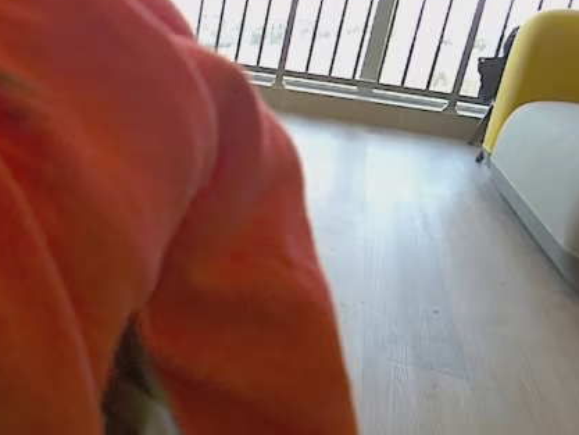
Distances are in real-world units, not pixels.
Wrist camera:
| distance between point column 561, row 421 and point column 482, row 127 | 2.24 m |
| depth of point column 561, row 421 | 1.31 m |
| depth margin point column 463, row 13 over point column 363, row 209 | 1.41 m |
